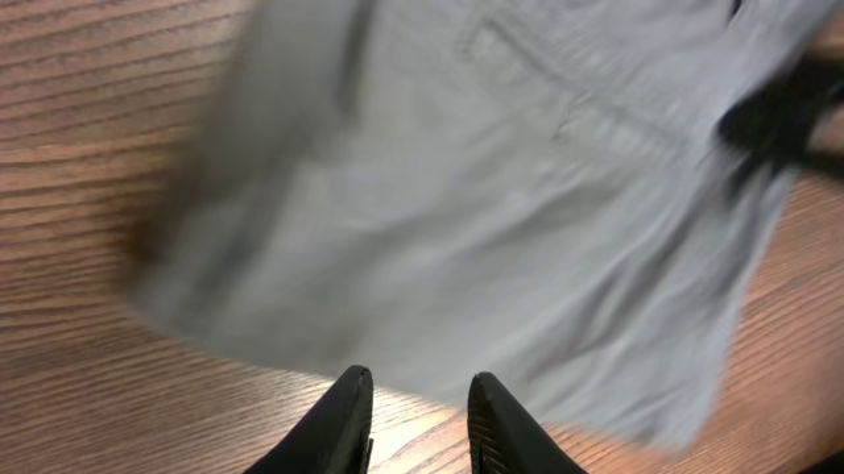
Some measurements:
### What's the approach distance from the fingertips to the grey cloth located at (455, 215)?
12.0 centimetres

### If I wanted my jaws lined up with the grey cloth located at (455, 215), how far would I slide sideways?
Right: 1.6 centimetres

